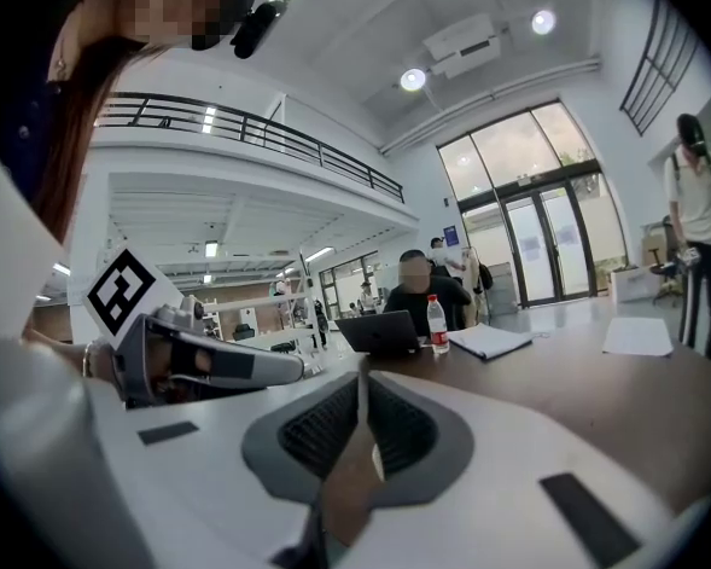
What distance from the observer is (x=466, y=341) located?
627mm

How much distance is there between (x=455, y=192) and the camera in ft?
11.84

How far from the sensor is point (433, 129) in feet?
10.73

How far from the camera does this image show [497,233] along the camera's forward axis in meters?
3.15

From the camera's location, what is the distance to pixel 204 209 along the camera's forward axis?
2.08 m

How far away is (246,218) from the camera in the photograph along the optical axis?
8.501ft

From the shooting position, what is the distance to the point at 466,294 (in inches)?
42.81

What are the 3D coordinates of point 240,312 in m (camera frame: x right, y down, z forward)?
(-3.741, 0.914, 5.401)

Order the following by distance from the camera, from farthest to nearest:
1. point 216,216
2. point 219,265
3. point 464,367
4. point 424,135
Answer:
point 424,135, point 216,216, point 219,265, point 464,367

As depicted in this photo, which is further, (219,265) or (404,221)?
(404,221)

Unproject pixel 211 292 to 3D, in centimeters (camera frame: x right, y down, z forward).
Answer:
(-416.3, 26.0, 453.8)

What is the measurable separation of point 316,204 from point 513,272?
3.90m

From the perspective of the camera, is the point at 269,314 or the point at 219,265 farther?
the point at 269,314

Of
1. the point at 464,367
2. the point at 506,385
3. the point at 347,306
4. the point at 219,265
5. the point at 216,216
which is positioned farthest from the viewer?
the point at 347,306

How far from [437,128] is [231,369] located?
520.5 centimetres

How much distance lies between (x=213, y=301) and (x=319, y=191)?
462.3 centimetres

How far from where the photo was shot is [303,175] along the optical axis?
2.08 meters

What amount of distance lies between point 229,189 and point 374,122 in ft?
14.43

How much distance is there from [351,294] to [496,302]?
12.235ft

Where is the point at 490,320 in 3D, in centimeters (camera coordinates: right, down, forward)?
(254.2, 69.8, 291.8)

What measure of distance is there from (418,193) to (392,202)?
116.6cm

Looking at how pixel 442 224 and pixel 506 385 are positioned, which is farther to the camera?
pixel 442 224

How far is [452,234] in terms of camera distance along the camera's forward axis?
11.770 ft
